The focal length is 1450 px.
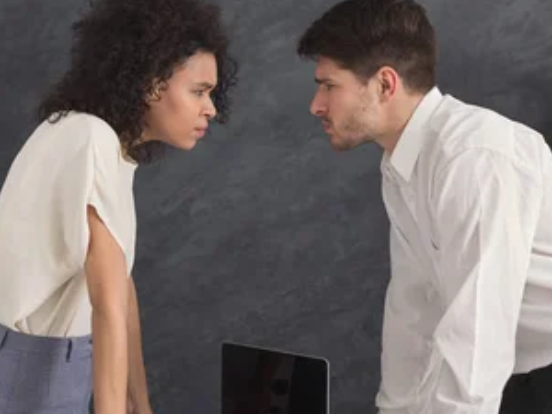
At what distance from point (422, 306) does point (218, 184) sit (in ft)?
4.39

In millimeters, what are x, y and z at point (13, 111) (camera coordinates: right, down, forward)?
(-715, -261, 3961)

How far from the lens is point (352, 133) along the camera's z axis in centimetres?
262

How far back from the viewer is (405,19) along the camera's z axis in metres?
2.57

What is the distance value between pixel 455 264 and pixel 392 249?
0.47 meters

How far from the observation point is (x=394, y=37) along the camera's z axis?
2.56 meters

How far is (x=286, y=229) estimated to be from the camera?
3992 mm

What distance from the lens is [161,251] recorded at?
4.00 m

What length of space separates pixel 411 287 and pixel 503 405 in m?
0.28

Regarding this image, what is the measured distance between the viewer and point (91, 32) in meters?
2.46

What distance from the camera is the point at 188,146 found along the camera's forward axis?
98.6 inches

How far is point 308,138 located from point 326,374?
1368 millimetres

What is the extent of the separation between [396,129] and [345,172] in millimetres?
1379

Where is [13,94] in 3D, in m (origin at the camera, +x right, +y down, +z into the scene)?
(-0.71, -0.31, 3.96)

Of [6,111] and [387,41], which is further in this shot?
[6,111]

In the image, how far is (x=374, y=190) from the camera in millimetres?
3994

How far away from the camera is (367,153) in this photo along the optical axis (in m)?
3.97

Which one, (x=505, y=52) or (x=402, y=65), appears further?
(x=505, y=52)

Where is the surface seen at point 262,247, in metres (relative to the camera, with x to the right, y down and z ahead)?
(-0.04, 0.11, 4.00)

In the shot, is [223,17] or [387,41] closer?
[387,41]

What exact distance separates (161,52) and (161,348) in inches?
68.7
